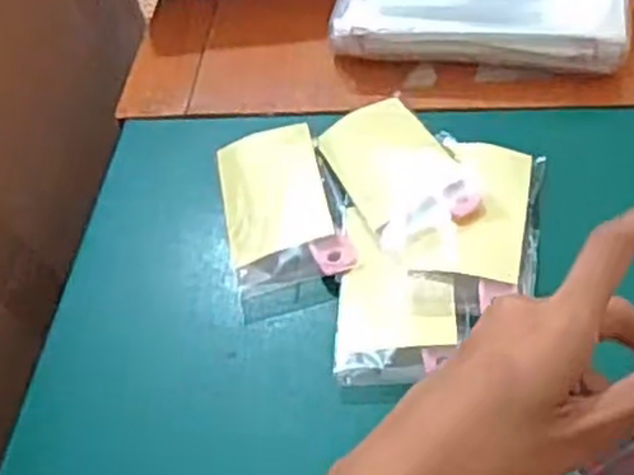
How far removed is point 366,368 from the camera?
42.1 centimetres

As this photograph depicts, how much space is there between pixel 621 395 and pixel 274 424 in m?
0.219

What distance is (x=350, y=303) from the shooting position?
44.3 cm

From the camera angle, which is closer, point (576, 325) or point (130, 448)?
point (576, 325)

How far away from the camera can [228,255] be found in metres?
0.477

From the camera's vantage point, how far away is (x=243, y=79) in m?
0.567

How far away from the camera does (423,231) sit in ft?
1.476

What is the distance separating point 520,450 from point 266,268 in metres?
0.223

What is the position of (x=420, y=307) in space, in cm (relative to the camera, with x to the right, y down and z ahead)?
(5.5, 3.6, 43.0)

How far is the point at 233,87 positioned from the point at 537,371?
35.4 cm

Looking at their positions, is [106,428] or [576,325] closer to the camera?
[576,325]

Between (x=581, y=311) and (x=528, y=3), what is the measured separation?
12.03 inches

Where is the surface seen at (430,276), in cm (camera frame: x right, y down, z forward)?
(6.1, 2.0, 43.6)

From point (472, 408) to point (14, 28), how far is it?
1.337 feet

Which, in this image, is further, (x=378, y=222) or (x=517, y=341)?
(x=378, y=222)

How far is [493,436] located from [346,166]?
24.7 centimetres

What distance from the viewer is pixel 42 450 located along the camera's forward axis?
433 millimetres

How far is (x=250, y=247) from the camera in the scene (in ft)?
1.550

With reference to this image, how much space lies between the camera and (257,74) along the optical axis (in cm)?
56.9

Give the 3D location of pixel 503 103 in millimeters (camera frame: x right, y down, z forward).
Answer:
(119, -85, 513)

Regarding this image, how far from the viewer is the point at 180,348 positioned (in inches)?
18.17
